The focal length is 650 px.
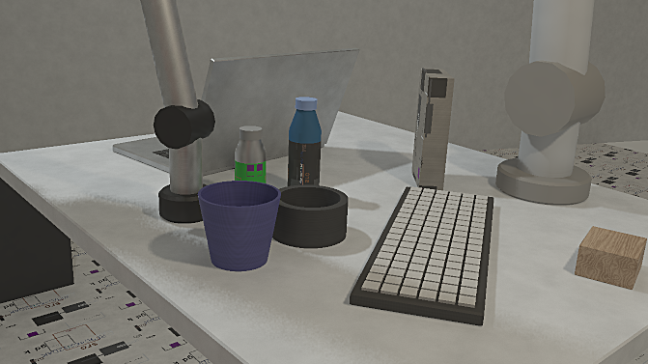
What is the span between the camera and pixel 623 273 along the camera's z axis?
0.695m

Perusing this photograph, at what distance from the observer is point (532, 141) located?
967 millimetres

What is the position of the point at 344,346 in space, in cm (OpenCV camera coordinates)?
(1.8, 14.4, 57.2)

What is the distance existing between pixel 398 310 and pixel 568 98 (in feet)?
1.485

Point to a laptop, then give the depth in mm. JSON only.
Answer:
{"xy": [259, 103], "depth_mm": 1010}

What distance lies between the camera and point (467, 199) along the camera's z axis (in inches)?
35.83

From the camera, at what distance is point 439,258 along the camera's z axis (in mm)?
715

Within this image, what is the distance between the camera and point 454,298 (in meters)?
0.626

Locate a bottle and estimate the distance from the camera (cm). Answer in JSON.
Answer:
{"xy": [304, 144], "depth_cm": 89.8}

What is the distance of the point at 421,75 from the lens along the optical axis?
3.325ft

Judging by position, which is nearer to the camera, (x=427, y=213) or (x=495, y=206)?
(x=427, y=213)

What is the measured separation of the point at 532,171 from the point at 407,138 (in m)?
0.370

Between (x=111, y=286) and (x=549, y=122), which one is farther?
(x=111, y=286)

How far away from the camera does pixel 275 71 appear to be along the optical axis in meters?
0.993

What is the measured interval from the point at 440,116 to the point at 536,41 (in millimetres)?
177

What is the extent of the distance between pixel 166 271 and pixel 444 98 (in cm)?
47.8

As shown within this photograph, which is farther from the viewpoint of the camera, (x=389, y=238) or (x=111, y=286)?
(x=111, y=286)

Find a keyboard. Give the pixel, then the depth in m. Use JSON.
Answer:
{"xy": [431, 258], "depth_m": 0.716}

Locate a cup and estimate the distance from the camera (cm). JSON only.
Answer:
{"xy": [239, 226], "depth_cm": 67.8}

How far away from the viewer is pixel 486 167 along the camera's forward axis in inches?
44.50

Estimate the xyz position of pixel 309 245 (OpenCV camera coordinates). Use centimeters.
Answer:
(-1.7, 7.5, 76.8)
